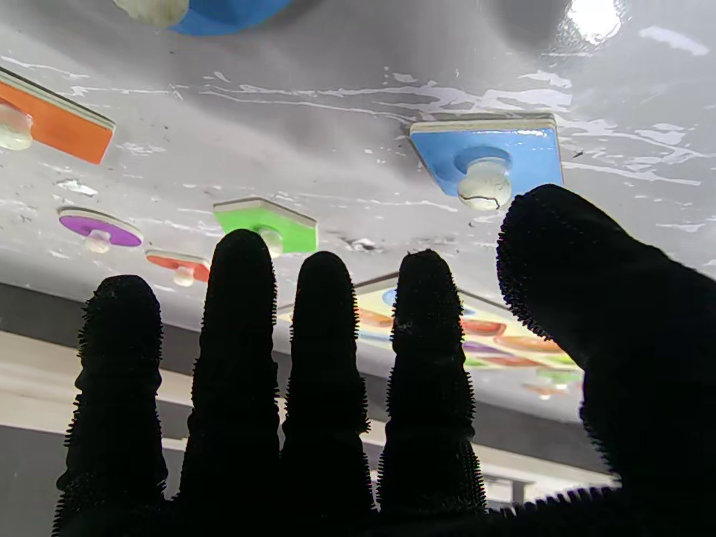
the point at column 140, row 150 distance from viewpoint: 0.14 m.
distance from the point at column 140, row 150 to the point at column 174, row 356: 0.47 m.
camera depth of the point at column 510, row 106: 0.10 m.
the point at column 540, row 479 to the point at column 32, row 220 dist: 1.10 m.
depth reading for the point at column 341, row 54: 0.09 m.
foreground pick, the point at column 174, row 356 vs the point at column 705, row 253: The point at column 705, row 253.
